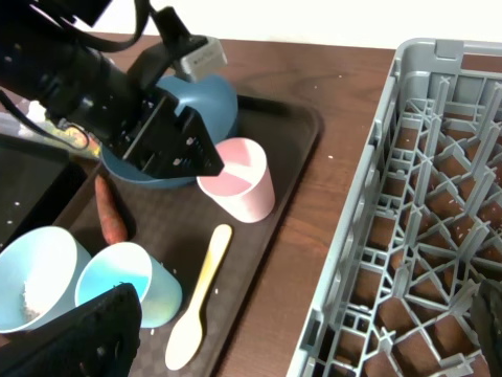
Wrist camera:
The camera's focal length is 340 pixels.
With pixel x increasing to the right, is the black tray at column 174, row 216's x-coordinate minus the image centre's x positive or negative?
(A) negative (B) positive
Answer: A
In an image editor, if I drag the gripper horizontally until it overlaps the yellow spoon at column 185, row 338, which direction, left or right, do I drag?
(A) right (B) left
Answer: B
